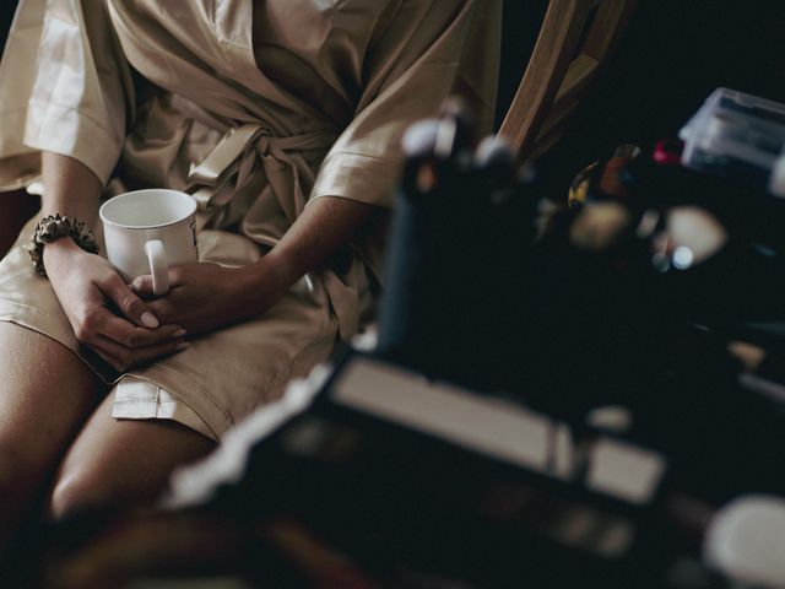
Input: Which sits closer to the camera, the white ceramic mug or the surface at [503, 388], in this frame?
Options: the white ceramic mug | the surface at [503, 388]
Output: the surface at [503, 388]
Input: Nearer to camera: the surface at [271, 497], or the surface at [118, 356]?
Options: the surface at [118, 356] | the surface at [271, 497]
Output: the surface at [271, 497]
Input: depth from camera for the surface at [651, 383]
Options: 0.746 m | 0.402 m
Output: 0.746 m
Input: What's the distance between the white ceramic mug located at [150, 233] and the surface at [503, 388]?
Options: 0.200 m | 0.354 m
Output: 0.354 m
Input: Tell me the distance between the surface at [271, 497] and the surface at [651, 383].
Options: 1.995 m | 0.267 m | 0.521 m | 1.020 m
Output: 0.267 m
